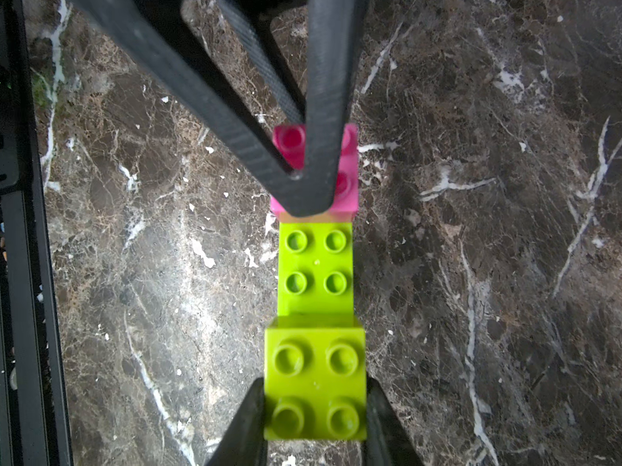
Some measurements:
If each object's y is its pixel distance from the top edge of the image, which is nearer zero, the lime green brick @ x=314, y=368 or the pink brick @ x=288, y=135? Answer in JSON.

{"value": "the pink brick"}

Plotting raw top-origin pixel (x, y) centers on a standard y-up chart, which point sits nearer the chart's bottom, the pink brick @ x=288, y=135 or the lime green brick @ x=314, y=368? Answer in JSON.

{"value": "the pink brick"}

